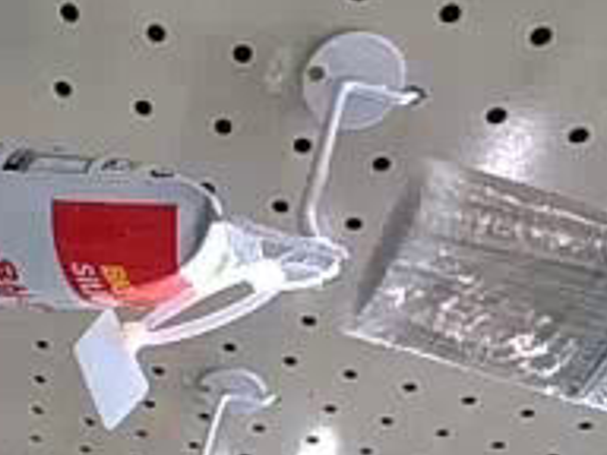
the white peg hook located at x=358, y=61/the point at x=355, y=371 closer to camera - The white peg hook located at x=358, y=61.
the point at x=42, y=20 z-depth - 0.214 m.
depth of the point at x=17, y=371 - 0.334 m.
the point at x=355, y=371 ↔ the white peg hook located at x=358, y=61 distance - 0.159 m.
closest to lens, the point at x=77, y=244 or the point at x=330, y=317 - The point at x=77, y=244.
the point at x=20, y=225 distance from the point at x=270, y=23 - 0.138 m.
the point at x=20, y=225 depth estimate - 0.099 m.
the point at x=270, y=23 distance from viewpoint - 0.217 m.
